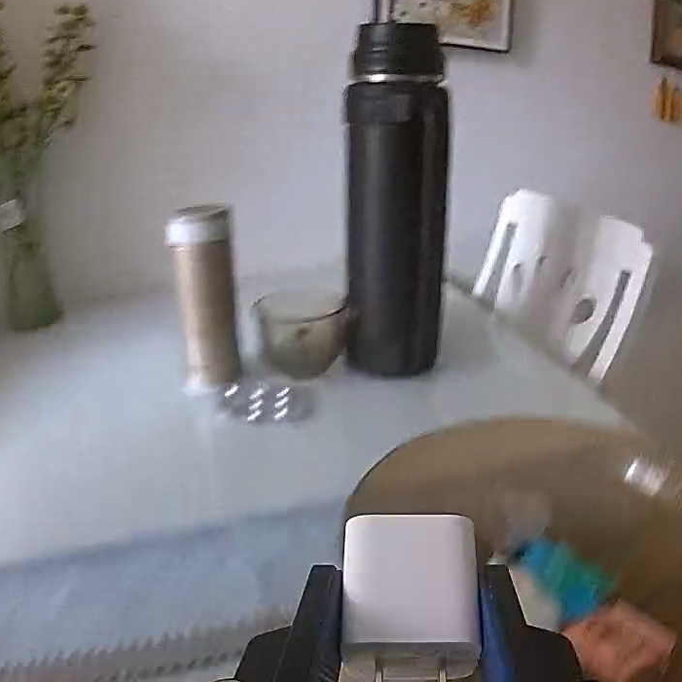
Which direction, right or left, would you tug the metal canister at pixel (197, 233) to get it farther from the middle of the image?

left

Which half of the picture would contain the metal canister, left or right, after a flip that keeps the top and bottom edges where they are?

right

